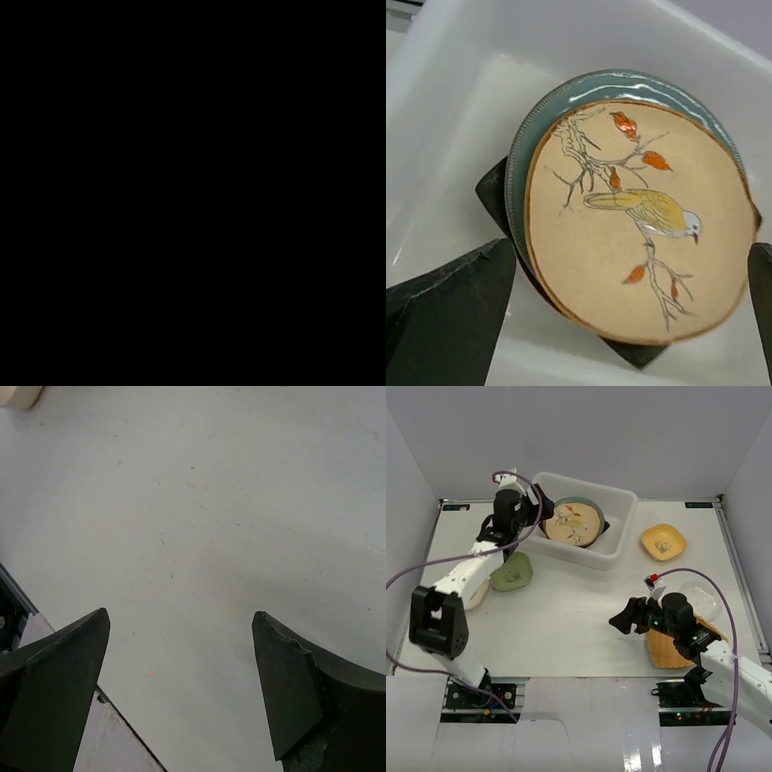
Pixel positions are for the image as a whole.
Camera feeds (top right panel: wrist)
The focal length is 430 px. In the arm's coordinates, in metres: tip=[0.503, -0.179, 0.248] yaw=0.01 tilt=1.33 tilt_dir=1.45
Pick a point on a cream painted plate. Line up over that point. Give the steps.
Cream painted plate: at (631, 227)
Spot straight below the gripper: (505, 328)
Offset right in the picture ≈ 0.075 m
Offset up in the picture ≈ 0.073 m
Picture right, in the arm's axes = (cos(yaw), sin(yaw)) = (cos(0.01), sin(0.01)) = (1.000, 0.010)
Picture up, in the arm's axes = (-sin(yaw), cos(yaw)) = (-0.010, 1.000)
Move = offset right · picture right + offset up · picture up = 0.075 · (1.000, 0.010) + 0.073 · (-0.010, 1.000) = (0.074, 0.074) m
New position = tip + move = (0.503, -0.179) + (0.074, 0.074) = (0.577, -0.105) m
Distance to move = √(0.074² + 0.074²) = 0.105 m
Lined up before the move (within 0.02 m)? 0.105 ≥ 0.02, so no
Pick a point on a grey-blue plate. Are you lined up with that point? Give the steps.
Grey-blue plate: at (620, 82)
Spot straight below the gripper: (505, 328)
Offset right in the picture ≈ 0.055 m
Offset up in the picture ≈ 0.195 m
Picture right, in the arm's axes = (cos(yaw), sin(yaw)) = (cos(0.01), sin(0.01)) = (1.000, 0.010)
Picture up, in the arm's axes = (-sin(yaw), cos(yaw)) = (-0.010, 1.000)
Move = offset right · picture right + offset up · picture up = 0.055 · (1.000, 0.010) + 0.195 · (-0.010, 1.000) = (0.053, 0.196) m
New position = tip + move = (0.503, -0.179) + (0.053, 0.196) = (0.556, 0.017) m
Distance to move = √(0.053² + 0.196²) = 0.203 m
Lined up (within 0.02 m)? 0.203 ≥ 0.02, so no
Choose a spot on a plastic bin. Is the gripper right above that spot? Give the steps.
Plastic bin: at (434, 57)
Spot straight below the gripper: (505, 328)
Offset right in the picture ≈ -0.084 m
Offset up in the picture ≈ 0.148 m
Picture right, in the arm's axes = (cos(yaw), sin(yaw)) = (cos(0.01), sin(0.01)) = (1.000, 0.010)
Picture up, in the arm's axes = (-sin(yaw), cos(yaw)) = (-0.010, 1.000)
Move = offset right · picture right + offset up · picture up = -0.084 · (1.000, 0.010) + 0.148 · (-0.010, 1.000) = (-0.085, 0.147) m
New position = tip + move = (0.503, -0.179) + (-0.085, 0.147) = (0.418, -0.032) m
Distance to move = √((-0.085)² + 0.147²) = 0.170 m
Lined up (within 0.02 m)? 0.170 ≥ 0.02, so no
